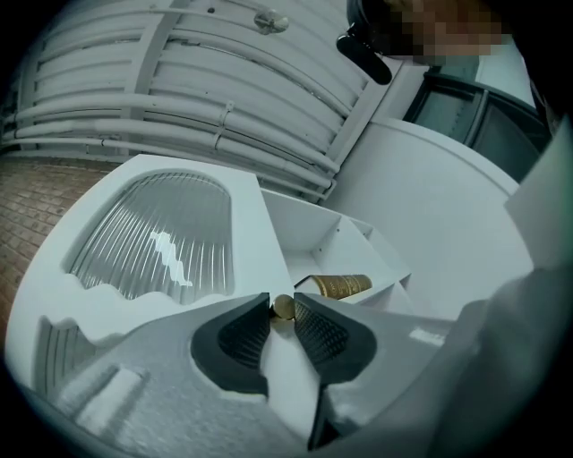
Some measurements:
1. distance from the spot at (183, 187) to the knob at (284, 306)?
Around 25.3 cm.
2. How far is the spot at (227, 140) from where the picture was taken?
Around 73.3 cm.
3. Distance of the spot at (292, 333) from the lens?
Around 11.1 cm.
